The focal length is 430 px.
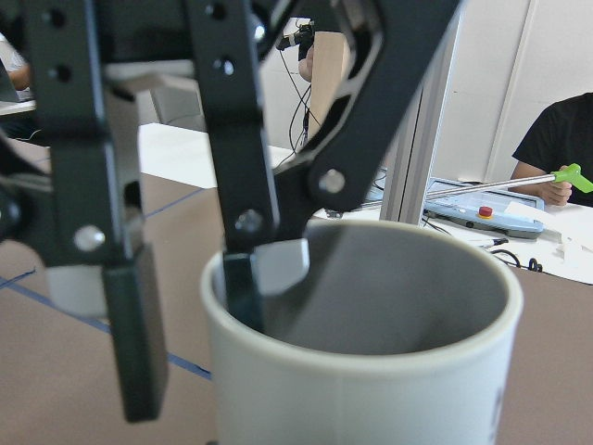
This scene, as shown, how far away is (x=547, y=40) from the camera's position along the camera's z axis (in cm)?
209.2

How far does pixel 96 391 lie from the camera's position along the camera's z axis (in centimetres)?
38.9

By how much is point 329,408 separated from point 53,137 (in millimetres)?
72

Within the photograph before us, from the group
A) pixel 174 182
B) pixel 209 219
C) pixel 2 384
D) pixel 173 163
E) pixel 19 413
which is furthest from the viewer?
pixel 173 163

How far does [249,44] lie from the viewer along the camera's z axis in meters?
0.08

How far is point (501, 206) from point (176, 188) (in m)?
0.77

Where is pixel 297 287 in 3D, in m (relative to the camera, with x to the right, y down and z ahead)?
(0.000, 0.023, 0.145)

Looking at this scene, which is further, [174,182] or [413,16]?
[174,182]

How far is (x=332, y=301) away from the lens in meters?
0.15

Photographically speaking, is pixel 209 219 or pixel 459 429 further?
pixel 209 219

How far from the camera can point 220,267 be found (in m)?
0.10

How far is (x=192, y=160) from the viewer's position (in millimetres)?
1348

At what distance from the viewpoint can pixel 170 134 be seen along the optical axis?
161.5 cm

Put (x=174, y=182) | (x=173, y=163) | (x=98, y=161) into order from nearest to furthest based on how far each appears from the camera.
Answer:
(x=98, y=161)
(x=174, y=182)
(x=173, y=163)

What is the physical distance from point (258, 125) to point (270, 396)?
0.178ft

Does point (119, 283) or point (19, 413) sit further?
point (19, 413)

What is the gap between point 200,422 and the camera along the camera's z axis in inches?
14.43

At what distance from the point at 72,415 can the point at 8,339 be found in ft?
0.46

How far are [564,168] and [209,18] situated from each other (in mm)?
1293

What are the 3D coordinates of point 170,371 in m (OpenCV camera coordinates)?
(-0.123, 0.146, 0.417)

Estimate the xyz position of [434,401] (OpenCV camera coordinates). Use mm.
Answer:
(26, 34, 82)

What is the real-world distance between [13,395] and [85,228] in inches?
15.54

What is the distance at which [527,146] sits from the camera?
145.2 centimetres
